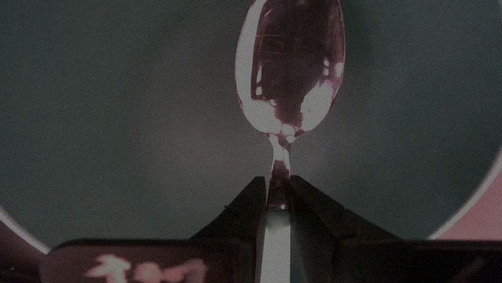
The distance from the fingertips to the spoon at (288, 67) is 49 mm.
